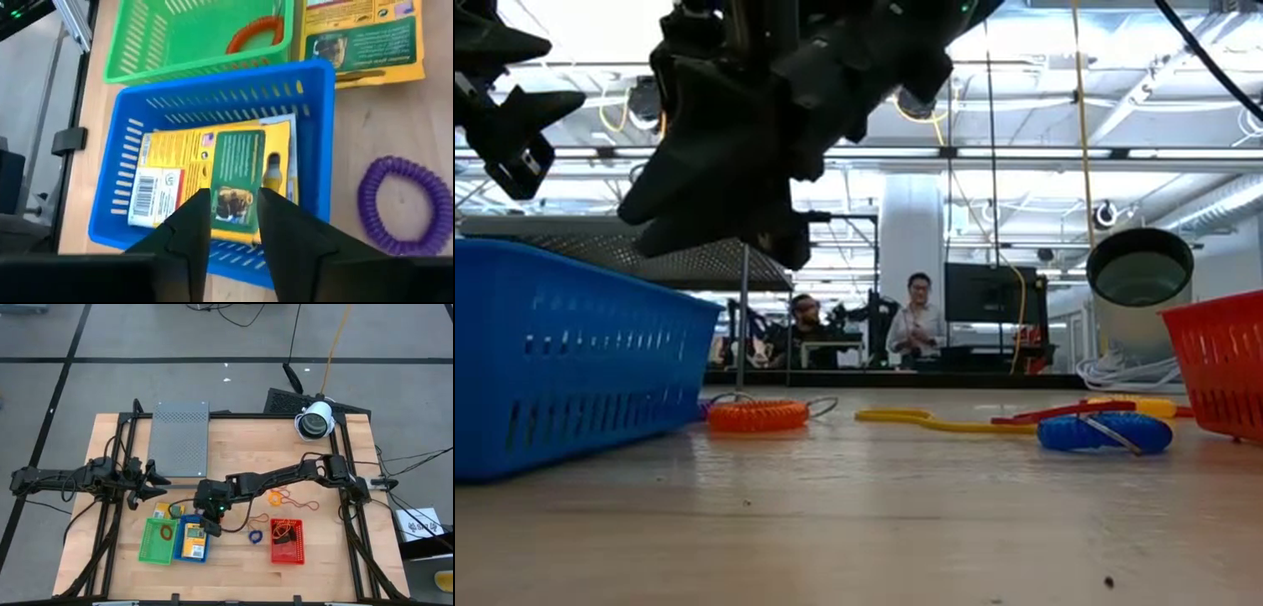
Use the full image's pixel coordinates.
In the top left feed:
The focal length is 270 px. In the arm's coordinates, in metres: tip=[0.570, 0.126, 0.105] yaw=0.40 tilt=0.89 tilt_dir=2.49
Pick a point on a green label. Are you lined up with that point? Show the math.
Green label: pixel (217, 168)
Spot straight below the gripper: (290, 223)
Error right in the picture ≈ -0.031 m
Error up in the picture ≈ 0.032 m
Picture right, in the arm's axes = (cos(yaw), sin(yaw)) = (cos(0.40), sin(0.40)) = (0.921, 0.389)
Picture up, in the arm's axes = (-sin(yaw), cos(yaw)) = (-0.389, 0.921)
Move = error right × picture right + error up × picture up = -0.031 × (0.921, 0.389) + 0.032 × (-0.389, 0.921) = (-0.041, 0.017) m
Target = tip + move = (0.570, 0.126) + (-0.041, 0.017) = (0.529, 0.143) m
Distance to move = √((-0.041)² + 0.017²) = 0.044 m
Lined up (within 0.02 m)? 0.044 ≥ 0.02, so no
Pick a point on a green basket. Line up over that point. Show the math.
Green basket: pixel (134, 50)
Spot straight below the gripper: (290, 223)
Error right in the picture ≈ -0.108 m
Error up in the picture ≈ 0.152 m
Picture right, in the arm's axes = (cos(yaw), sin(yaw)) = (cos(0.40), sin(0.40)) = (0.921, 0.389)
Picture up, in the arm's axes = (-sin(yaw), cos(yaw)) = (-0.389, 0.921)
Move = error right × picture right + error up × picture up = -0.108 × (0.921, 0.389) + 0.152 × (-0.389, 0.921) = (-0.159, 0.098) m
Target = tip + move = (0.570, 0.126) + (-0.159, 0.098) = (0.411, 0.224) m
Distance to move = √((-0.159)² + 0.098²) = 0.187 m
Already lined up (within 0.02 m)? 0.187 ≥ 0.02, so no
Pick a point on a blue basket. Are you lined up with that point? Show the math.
Blue basket: pixel (311, 84)
Spot straight below the gripper: (290, 223)
Error right in the picture ≈ 0.032 m
Error up in the picture ≈ 0.067 m
Picture right, in the arm's axes = (cos(yaw), sin(yaw)) = (cos(0.40), sin(0.40)) = (0.921, 0.389)
Picture up, in the arm's axes = (-sin(yaw), cos(yaw)) = (-0.389, 0.921)
Move = error right × picture right + error up × picture up = 0.032 × (0.921, 0.389) + 0.067 × (-0.389, 0.921) = (0.003, 0.074) m
Target = tip + move = (0.570, 0.126) + (0.003, 0.074) = (0.573, 0.200) m
Distance to move = √(0.003² + 0.074²) = 0.074 m
Lined up (within 0.02 m)? 0.074 ≥ 0.02, so no
